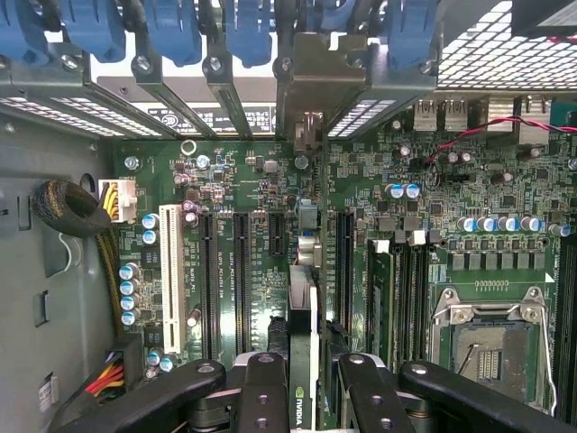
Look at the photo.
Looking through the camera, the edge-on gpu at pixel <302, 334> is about 0.13 meters away.
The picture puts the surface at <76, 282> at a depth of 0.18 meters.
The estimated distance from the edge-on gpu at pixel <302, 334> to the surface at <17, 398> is 0.12 meters.
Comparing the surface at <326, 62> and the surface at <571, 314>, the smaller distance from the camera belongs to the surface at <326, 62>.
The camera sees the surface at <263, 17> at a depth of 0.09 meters.
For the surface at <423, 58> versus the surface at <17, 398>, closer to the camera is the surface at <423, 58>.
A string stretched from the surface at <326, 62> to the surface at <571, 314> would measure 0.24 meters.
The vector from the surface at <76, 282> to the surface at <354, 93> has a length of 0.16 meters.
